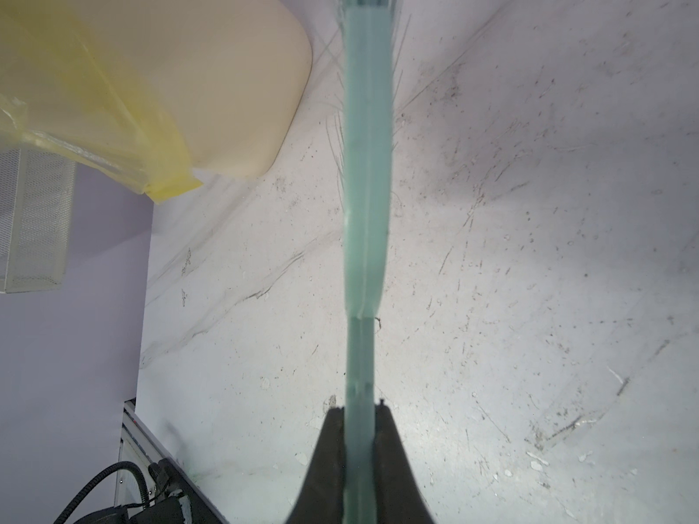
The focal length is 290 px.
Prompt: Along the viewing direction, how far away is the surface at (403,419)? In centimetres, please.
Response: 23.6 centimetres

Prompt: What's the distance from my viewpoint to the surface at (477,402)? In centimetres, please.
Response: 20.3 centimetres

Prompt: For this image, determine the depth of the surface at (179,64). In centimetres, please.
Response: 23.8 centimetres

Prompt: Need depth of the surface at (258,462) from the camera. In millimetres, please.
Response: 348 millimetres

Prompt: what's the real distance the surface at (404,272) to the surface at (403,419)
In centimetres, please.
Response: 10.9 centimetres

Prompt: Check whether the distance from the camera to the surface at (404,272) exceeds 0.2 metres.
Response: yes

